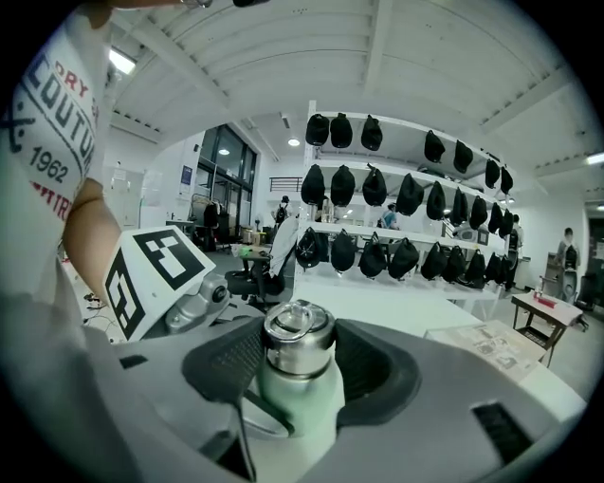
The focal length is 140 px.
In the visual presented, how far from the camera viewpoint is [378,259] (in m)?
0.789

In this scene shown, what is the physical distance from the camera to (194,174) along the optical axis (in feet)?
9.974

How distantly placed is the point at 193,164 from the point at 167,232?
439.1 cm

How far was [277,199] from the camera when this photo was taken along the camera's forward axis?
269.07 inches

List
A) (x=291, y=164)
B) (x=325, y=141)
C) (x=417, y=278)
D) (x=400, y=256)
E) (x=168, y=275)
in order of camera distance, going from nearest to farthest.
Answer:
(x=168, y=275) < (x=400, y=256) < (x=325, y=141) < (x=417, y=278) < (x=291, y=164)

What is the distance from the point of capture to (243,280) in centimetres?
129.1

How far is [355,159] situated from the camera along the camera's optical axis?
1.379 metres

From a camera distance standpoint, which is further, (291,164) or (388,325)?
(291,164)

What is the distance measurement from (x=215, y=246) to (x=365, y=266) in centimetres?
413.1

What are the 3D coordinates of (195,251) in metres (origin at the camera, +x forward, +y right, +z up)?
(0.120, -0.103, -0.009)

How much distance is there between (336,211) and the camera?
0.984 m

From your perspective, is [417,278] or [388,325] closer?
[388,325]

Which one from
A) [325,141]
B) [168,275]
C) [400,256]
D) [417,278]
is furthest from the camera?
[417,278]

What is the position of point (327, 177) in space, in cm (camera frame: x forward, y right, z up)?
(101.0, 19.0, 47.3)

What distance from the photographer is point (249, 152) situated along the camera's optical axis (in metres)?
5.620

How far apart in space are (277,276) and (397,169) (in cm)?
131.2

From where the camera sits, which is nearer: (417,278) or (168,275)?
(168,275)

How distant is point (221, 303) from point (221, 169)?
18.150ft

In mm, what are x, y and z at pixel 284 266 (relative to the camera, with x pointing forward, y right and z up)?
(1365, -166, -240)

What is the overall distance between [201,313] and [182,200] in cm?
407.2

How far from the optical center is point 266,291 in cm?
131.3

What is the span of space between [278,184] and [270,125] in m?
2.777

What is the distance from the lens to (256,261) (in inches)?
45.03
